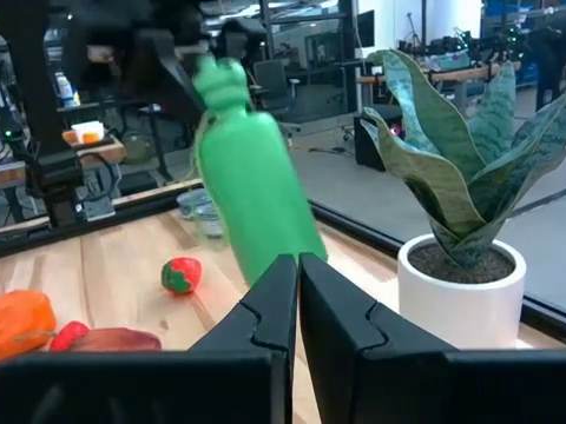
What's the range from the camera to the bottle at pixel (250, 193)? (Unit: mm)
Answer:
Approximately 292 millimetres
hey which is further back, the point at (459, 143) or the point at (301, 28)
Answer:
The point at (301, 28)
Which lies at the greater depth: the point at (343, 40) or the point at (512, 108)?
Answer:
The point at (343, 40)
